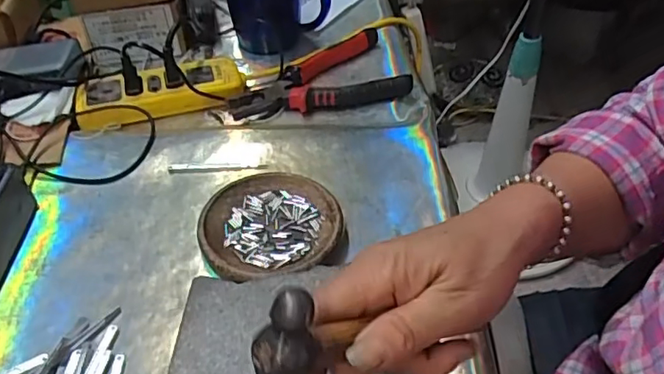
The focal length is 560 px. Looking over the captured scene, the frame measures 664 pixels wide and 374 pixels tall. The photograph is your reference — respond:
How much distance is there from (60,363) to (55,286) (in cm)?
7.3

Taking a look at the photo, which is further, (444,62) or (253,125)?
(444,62)

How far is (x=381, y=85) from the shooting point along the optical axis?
60.0cm

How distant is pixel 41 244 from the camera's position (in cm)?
46.7

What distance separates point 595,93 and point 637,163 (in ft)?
4.154

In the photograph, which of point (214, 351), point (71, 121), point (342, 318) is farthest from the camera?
point (71, 121)

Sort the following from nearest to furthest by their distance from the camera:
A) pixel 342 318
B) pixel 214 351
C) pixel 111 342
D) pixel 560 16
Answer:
pixel 342 318 → pixel 214 351 → pixel 111 342 → pixel 560 16

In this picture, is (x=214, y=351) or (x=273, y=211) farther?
(x=273, y=211)

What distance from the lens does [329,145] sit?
54.1 cm

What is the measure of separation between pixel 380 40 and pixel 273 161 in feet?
0.813

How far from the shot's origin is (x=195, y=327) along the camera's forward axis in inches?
13.61

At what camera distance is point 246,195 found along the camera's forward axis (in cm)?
48.3

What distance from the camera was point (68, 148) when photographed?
0.538 m

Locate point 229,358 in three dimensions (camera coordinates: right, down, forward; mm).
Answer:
(-61, 101, 332)

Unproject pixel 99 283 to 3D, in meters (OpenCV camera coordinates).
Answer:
(-0.184, 0.076, 0.438)

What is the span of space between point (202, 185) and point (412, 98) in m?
0.255

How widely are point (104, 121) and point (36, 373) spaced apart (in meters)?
0.276

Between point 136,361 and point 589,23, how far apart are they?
1381 mm

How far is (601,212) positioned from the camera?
1.162 feet

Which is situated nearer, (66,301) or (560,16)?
(66,301)

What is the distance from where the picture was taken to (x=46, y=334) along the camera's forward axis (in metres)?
0.407

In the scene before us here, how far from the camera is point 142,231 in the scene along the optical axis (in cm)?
47.5

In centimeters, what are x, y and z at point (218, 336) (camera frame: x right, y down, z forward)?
(-6.9, 9.1, 34.2)
